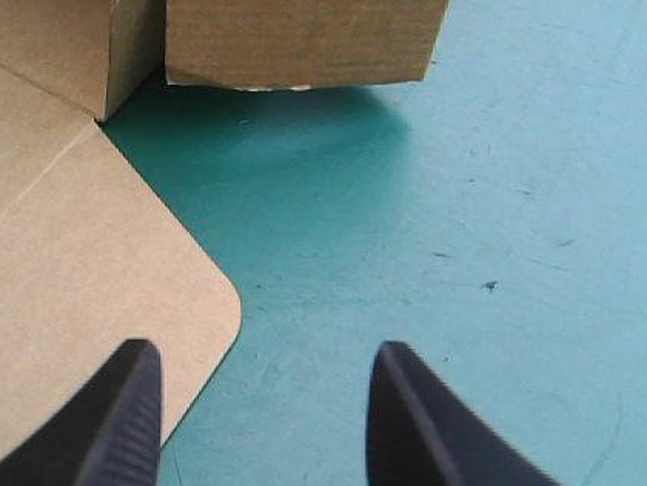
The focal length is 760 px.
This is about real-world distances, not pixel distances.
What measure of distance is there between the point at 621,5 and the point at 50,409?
0.286 metres

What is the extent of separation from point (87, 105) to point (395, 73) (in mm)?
122

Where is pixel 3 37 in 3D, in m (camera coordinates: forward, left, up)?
(0.305, 0.133, 0.086)

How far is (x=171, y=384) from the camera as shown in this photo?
0.249 m

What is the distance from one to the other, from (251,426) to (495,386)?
0.080 meters

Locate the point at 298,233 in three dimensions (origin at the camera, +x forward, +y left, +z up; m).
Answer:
(0.279, 0.009, 0.003)

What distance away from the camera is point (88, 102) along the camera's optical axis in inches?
11.60

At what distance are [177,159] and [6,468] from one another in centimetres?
21.8

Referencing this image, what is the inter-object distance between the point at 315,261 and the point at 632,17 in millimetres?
183

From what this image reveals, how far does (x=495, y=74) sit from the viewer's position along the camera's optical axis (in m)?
0.320

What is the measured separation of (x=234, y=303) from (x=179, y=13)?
0.102 meters

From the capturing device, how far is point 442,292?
273 millimetres

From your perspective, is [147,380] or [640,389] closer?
[147,380]

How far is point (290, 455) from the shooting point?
9.58 inches

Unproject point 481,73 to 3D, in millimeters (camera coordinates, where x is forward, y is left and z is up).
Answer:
(320, -65, 70)

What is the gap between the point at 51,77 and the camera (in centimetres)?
29.8

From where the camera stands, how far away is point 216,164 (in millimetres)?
291

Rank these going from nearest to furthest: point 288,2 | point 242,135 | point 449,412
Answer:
1. point 449,412
2. point 288,2
3. point 242,135

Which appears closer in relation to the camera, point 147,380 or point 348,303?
point 147,380

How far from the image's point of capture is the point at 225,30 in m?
0.261

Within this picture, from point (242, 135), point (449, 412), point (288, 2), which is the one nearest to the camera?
point (449, 412)

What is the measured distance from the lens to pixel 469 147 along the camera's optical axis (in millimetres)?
302

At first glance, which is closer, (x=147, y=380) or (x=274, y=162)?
(x=147, y=380)
